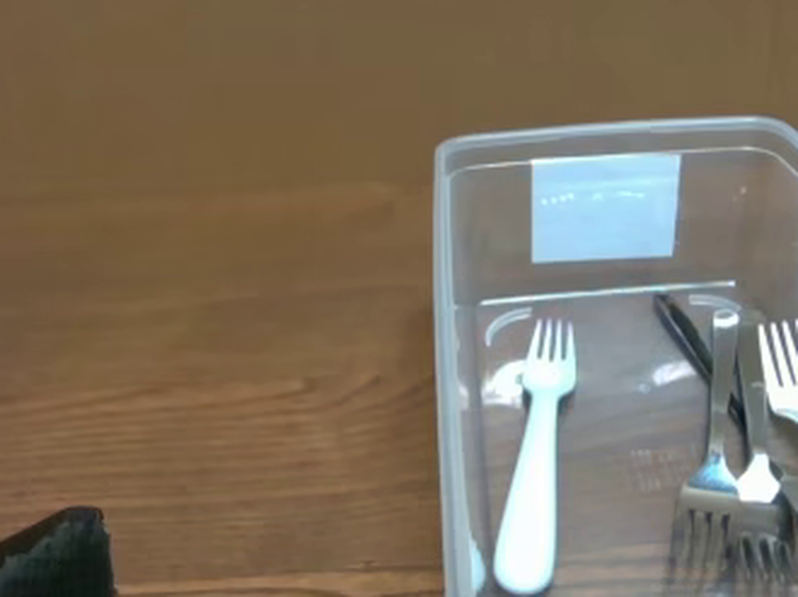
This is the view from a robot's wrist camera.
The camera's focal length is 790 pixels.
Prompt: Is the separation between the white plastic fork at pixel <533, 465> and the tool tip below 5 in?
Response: No

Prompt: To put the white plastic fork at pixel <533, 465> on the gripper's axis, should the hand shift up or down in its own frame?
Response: Down

